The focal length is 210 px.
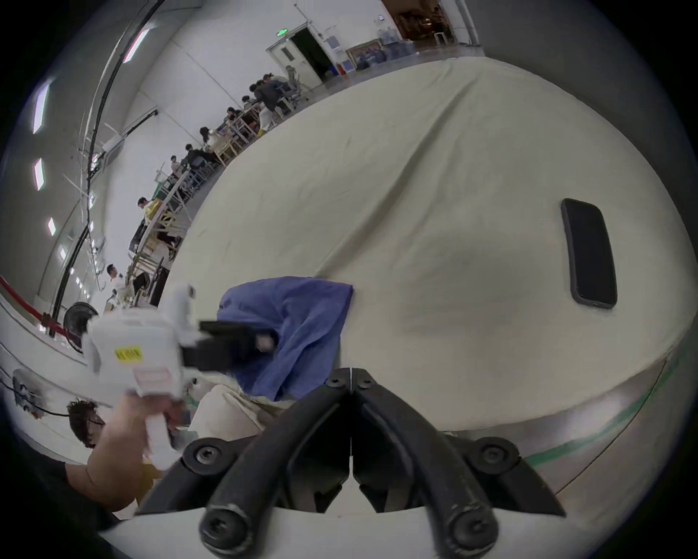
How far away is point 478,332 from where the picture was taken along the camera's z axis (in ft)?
0.614

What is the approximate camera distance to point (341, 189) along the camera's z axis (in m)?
0.396

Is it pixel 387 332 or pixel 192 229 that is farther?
pixel 192 229

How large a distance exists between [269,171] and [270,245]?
0.417 m

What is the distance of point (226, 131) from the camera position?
3.849 m

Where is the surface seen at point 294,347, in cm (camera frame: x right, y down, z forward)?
(-7.2, 9.0, 25.8)

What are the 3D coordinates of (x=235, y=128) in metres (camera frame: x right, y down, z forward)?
(-2.897, -3.850, 3.796)

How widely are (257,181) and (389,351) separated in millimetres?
759

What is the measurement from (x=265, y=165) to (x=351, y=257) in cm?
71.8

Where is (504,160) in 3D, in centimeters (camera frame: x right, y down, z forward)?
(26.4, -20.3, 24.7)

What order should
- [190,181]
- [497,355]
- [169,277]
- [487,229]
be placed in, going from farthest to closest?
[190,181]
[169,277]
[487,229]
[497,355]

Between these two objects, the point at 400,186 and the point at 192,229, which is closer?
the point at 400,186

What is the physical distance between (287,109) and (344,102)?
187.73 inches

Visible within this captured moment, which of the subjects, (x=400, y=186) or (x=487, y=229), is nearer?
(x=487, y=229)

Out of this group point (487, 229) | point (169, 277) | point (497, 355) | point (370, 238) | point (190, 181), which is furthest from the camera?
point (190, 181)

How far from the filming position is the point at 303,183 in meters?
0.486

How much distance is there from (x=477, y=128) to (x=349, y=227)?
1.163 ft

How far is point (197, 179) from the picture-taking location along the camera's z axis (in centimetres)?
513.1

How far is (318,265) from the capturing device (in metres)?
0.334

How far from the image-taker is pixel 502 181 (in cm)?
23.7

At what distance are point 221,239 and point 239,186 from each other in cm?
32.8

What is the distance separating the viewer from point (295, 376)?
25.3 centimetres

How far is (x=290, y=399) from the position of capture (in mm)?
251
